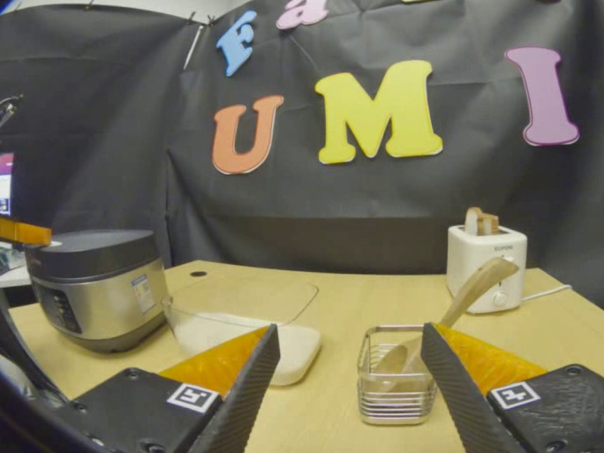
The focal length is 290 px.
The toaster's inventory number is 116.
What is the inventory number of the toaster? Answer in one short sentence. The toaster's inventory number is 116.
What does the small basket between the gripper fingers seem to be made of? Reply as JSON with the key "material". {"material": "metal wire"}
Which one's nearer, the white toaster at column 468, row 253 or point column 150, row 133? The white toaster at column 468, row 253
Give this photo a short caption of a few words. Kitchen items beneath colorful letters
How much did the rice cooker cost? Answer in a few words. Can't tell from the photo.
